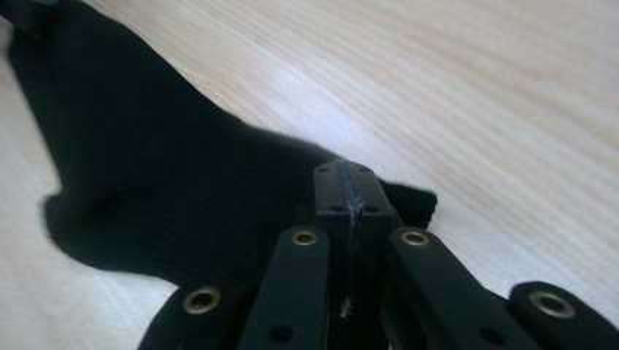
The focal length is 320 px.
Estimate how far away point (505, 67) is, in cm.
16.2
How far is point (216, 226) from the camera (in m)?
0.110
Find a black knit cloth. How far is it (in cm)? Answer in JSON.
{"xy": [187, 184], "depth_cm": 12.7}
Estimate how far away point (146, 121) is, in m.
0.151
